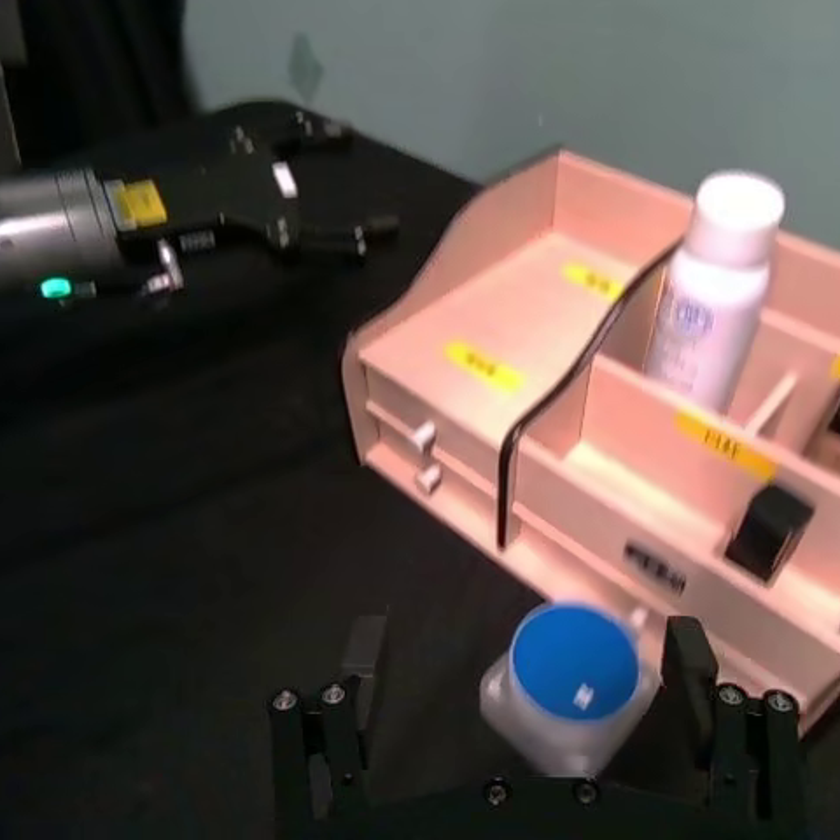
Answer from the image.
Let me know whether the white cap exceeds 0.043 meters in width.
no
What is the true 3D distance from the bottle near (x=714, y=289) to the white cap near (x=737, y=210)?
0.03 meters or so.
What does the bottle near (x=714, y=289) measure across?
Just about 0.04 meters.
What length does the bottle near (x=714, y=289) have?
I make the bottle near (x=714, y=289) about 0.10 meters.
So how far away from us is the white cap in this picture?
Its depth is about 0.27 meters.
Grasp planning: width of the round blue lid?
I'd put it at 0.05 meters.
